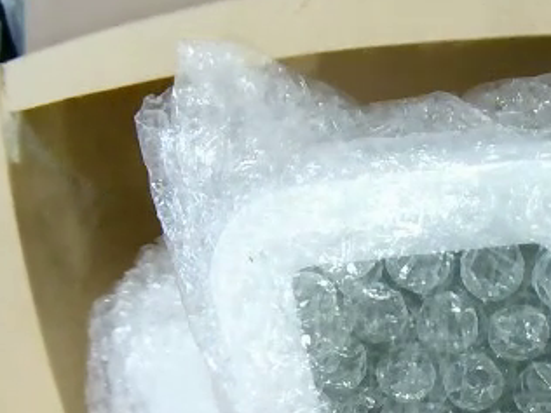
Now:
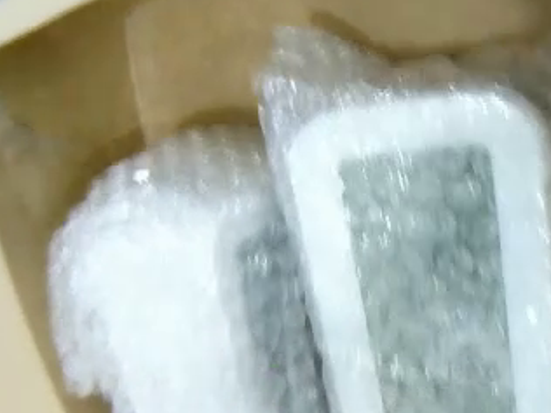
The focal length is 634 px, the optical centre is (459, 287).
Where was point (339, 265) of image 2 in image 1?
hidden
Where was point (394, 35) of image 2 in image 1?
hidden
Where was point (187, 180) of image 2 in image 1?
hidden
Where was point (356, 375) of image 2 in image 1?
out of view
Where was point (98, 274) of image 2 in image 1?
[151, 358]
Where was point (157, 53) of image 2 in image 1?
hidden
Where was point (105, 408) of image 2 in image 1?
out of view
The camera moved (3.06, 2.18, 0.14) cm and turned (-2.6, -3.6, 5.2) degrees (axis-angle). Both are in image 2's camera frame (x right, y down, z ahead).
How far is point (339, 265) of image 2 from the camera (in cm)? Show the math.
Match in image 1: hidden, so can't triangulate
Depth by eye: about 17.2 cm
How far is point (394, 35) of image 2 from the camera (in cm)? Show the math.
Match in image 1: hidden, so can't triangulate
Depth by eye: about 19.6 cm
